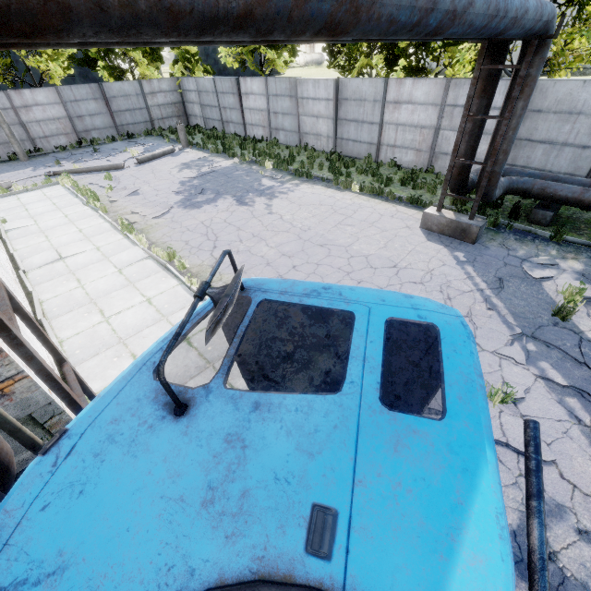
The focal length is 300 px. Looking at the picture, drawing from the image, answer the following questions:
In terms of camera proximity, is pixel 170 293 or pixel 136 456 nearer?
pixel 136 456

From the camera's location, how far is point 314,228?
33.8ft

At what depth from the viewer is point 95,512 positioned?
138 centimetres

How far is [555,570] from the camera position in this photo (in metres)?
3.38

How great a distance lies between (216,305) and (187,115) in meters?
31.7

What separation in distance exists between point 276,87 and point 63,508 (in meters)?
22.1

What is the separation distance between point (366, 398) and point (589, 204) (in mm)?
11360

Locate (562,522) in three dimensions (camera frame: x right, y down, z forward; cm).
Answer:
(336, 285, 372)

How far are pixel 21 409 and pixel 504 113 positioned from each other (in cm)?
1173

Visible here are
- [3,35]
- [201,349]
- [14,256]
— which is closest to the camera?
[3,35]

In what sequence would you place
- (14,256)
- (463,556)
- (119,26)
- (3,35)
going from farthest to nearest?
(14,256)
(119,26)
(3,35)
(463,556)

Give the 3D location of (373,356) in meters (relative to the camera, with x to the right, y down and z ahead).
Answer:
(0.47, 0.37, 1.79)

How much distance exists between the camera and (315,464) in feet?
4.71

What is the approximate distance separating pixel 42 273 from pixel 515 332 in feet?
40.7

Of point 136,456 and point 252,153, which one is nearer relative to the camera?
point 136,456

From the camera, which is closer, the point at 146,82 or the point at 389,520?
the point at 389,520

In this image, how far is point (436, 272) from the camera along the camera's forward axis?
7969 millimetres

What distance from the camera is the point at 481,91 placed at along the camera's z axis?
7.78 metres

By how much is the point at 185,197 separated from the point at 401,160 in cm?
1079

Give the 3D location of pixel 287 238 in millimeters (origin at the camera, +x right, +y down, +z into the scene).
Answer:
(-260, -1884, 9805)

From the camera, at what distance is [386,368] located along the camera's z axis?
3135 millimetres

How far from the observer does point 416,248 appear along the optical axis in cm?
898

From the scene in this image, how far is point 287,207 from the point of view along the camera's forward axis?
11852 millimetres
